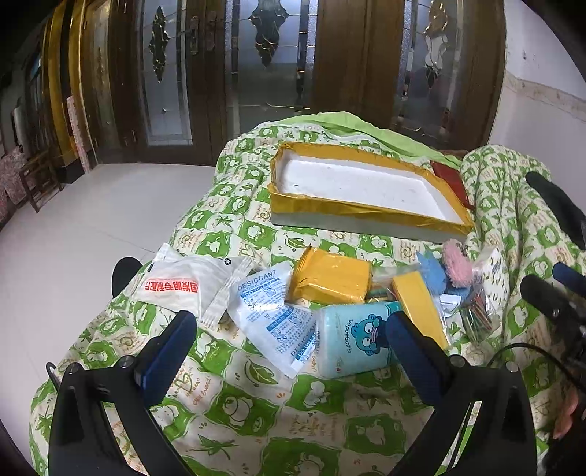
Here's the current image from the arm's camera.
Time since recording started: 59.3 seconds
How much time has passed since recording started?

59.3 seconds have passed since recording started.

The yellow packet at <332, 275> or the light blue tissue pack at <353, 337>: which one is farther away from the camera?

yellow packet

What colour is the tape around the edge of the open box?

Yellow-brown

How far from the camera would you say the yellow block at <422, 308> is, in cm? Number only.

17

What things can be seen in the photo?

Box, packets, patterned cloth, black gripper jaws, cable, doors

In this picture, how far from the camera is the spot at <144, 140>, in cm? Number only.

139

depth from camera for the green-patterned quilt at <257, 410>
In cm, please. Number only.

13

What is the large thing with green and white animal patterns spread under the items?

A patterned cloth or quilt

